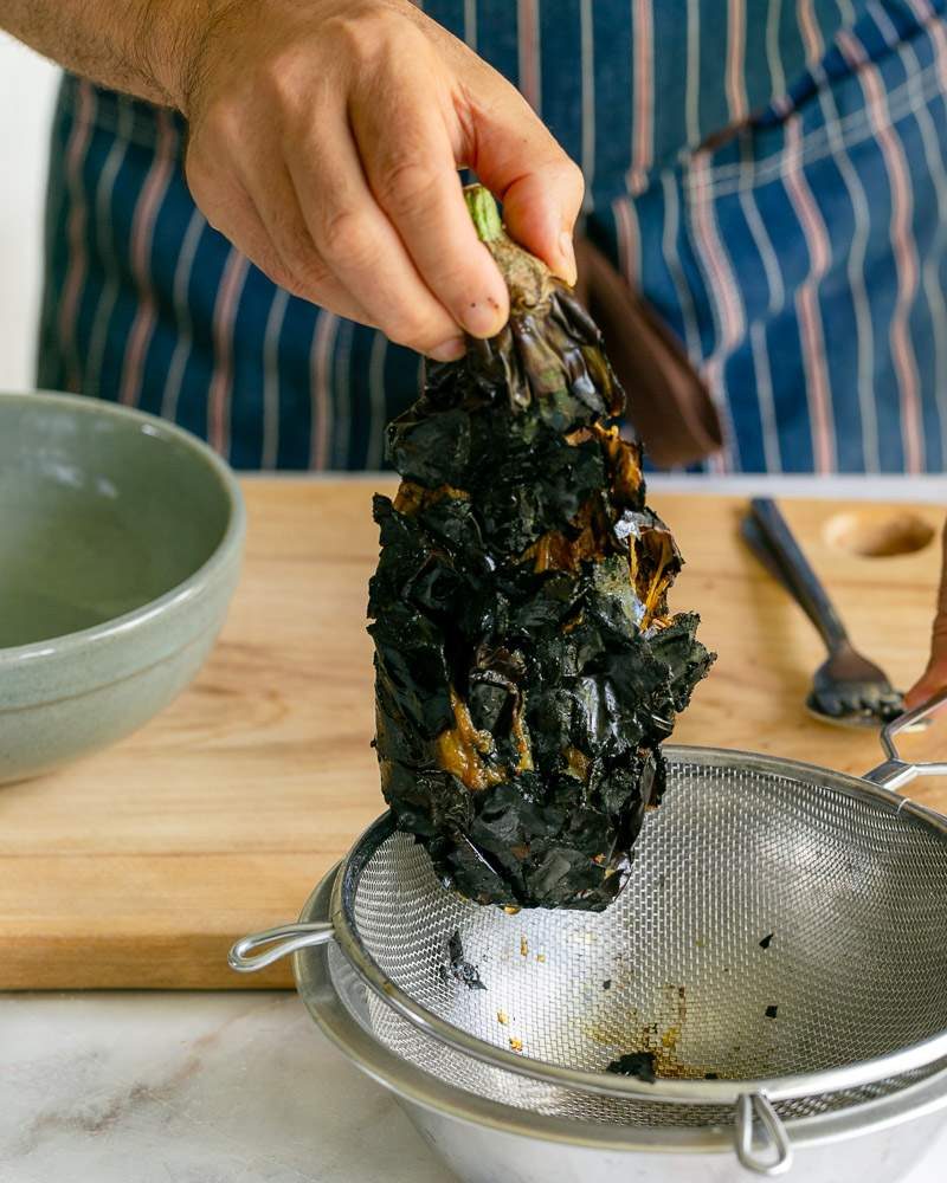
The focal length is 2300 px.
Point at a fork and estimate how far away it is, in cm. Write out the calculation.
Position in the image: (843, 663)
Opposite edges: (753, 499), (874, 724)
Apparent size = sqrt((874 - 753)^2 + (724 - 499)^2) = 255 px
True size ≈ 9.5 cm
Depth = focal length * true size / apparent size = 2300 * 9.5 / 255 = 85.7 cm
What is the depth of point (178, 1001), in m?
0.736
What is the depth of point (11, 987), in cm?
74.0
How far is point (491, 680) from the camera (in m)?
0.667
